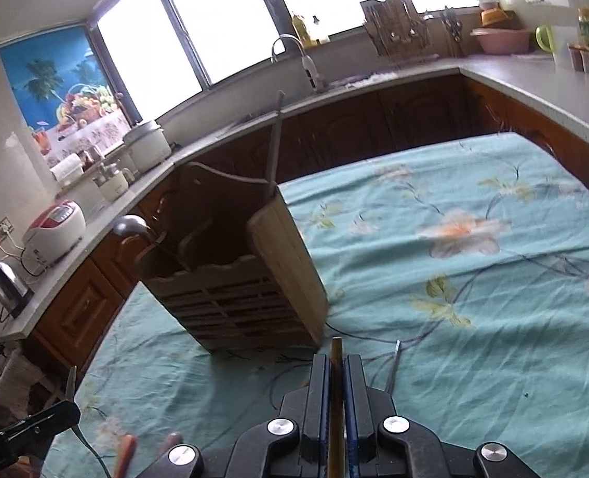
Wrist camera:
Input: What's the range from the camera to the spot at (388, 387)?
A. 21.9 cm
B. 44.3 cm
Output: A
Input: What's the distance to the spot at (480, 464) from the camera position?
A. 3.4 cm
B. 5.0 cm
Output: B
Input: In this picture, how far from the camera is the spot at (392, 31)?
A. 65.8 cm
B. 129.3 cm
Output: B
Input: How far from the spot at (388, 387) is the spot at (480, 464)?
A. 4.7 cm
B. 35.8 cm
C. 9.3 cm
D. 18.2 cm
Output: D
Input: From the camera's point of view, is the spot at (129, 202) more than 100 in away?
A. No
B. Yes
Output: A
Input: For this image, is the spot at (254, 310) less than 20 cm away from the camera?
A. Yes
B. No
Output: B
